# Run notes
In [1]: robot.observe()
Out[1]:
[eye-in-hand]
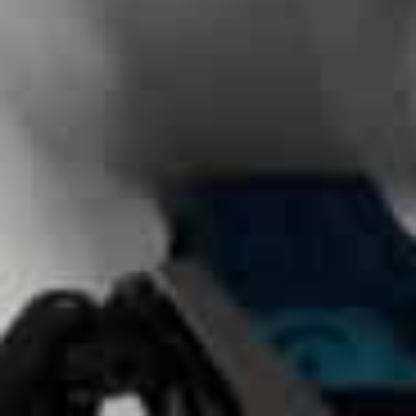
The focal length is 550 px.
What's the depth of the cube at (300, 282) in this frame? about 12.5 cm
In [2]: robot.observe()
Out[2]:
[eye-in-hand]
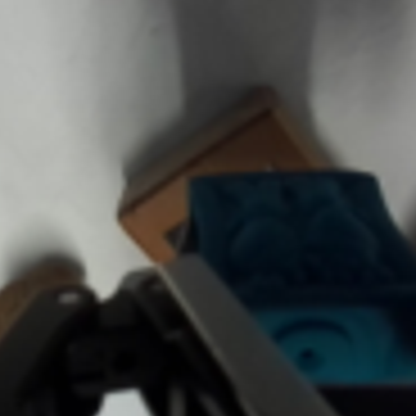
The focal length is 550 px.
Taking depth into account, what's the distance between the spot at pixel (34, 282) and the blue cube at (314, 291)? about 18.5 cm
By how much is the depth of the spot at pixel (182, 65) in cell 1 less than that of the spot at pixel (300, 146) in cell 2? 8.3 cm
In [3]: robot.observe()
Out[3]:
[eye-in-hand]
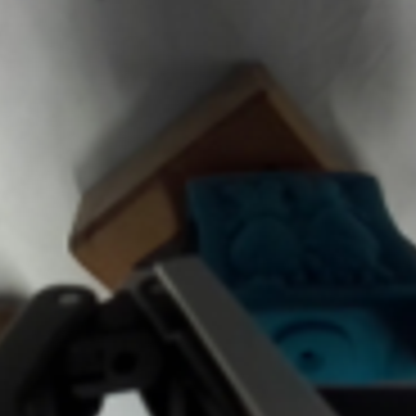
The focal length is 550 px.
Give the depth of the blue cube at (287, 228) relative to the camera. about 13.7 cm
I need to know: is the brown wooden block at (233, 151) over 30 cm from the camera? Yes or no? no
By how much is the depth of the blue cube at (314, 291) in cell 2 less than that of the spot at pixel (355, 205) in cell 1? 2.2 cm
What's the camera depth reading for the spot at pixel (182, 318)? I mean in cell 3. about 10.0 cm
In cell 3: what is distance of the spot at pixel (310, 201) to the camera about 14.4 cm
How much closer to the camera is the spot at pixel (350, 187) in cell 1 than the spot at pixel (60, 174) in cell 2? 11.5 cm
